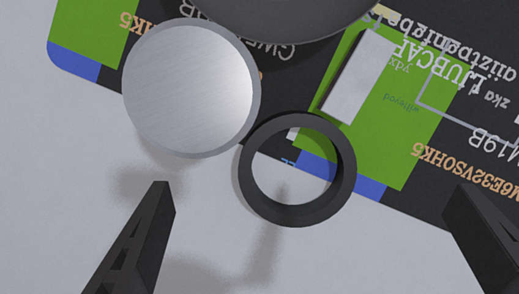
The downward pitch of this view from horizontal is 77°.
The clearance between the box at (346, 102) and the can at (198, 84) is 5cm.
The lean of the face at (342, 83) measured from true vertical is 90°.
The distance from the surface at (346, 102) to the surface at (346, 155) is 4cm.
